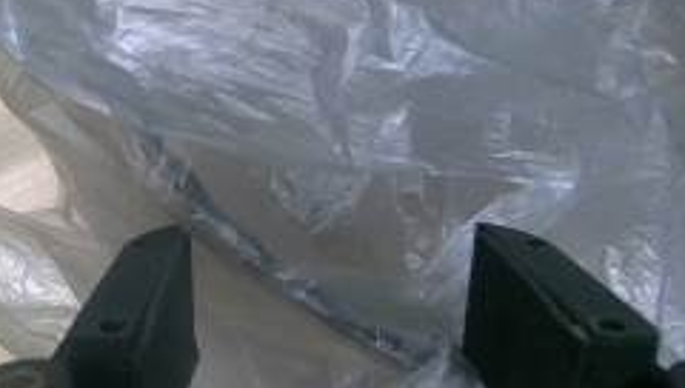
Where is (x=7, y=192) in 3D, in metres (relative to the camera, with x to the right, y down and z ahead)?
(-0.172, -0.001, 0.300)

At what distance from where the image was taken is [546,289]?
0.269 ft

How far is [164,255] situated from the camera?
89mm

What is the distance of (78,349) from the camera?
6.6 centimetres

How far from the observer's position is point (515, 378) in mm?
87

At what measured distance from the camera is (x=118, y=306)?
7.4 cm

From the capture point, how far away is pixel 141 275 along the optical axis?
0.083m

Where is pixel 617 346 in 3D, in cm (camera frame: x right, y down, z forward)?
(3.1, 1.7, 7.2)

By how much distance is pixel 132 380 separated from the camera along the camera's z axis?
0.066m

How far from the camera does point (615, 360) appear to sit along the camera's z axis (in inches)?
2.85

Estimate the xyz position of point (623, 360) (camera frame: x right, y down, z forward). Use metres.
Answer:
(0.031, 0.019, 0.073)

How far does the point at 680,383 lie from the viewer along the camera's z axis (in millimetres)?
68
